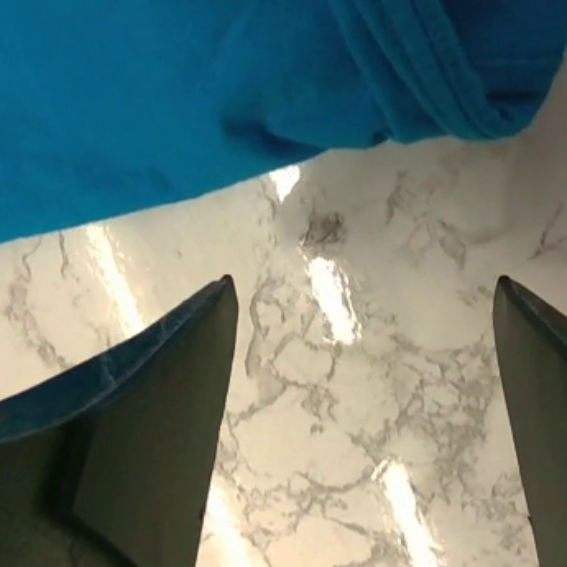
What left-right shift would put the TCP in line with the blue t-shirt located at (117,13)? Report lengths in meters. left by 0.058 m
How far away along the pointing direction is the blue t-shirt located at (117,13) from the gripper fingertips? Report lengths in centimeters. 5.2 cm
